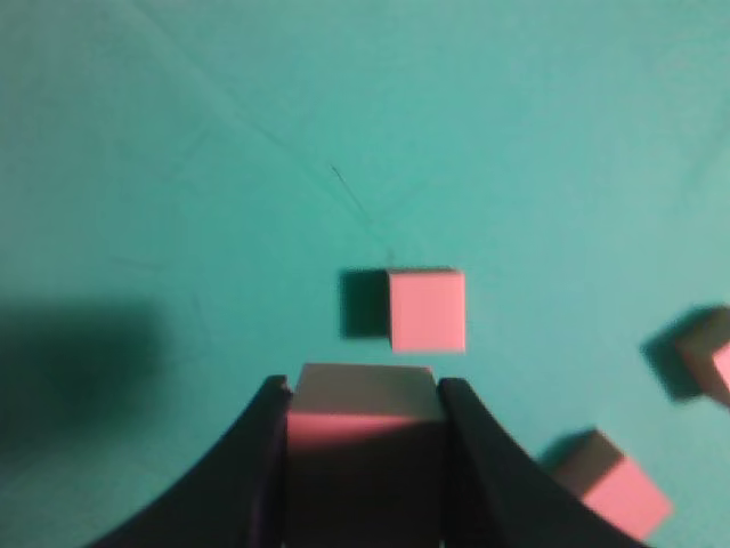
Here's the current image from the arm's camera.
Camera-wise, the pinkish-red cube at x=365, y=438 or point x=668, y=150, which is closer?
The pinkish-red cube at x=365, y=438 is in front.
is the camera less than 0.2 m away from point x=671, y=53
no
From the pinkish-red cube at x=365, y=438, how far is point x=654, y=323?
Looks like 0.212 m.
What's the straight distance from point x=668, y=150 over to point x=65, y=403?
Roughly 0.303 m.
camera to point x=654, y=323 distance pls
Roughly 0.266 m from the viewpoint.
What is the distance between point x=7, y=89 and point x=63, y=445, measured point to point?
My estimate is 0.164 m.
Report the depth value at point x=65, y=403.
The depth is 0.258 m.
If I'm looking through this camera, how far away is point x=7, y=89?
0.254 m or so.
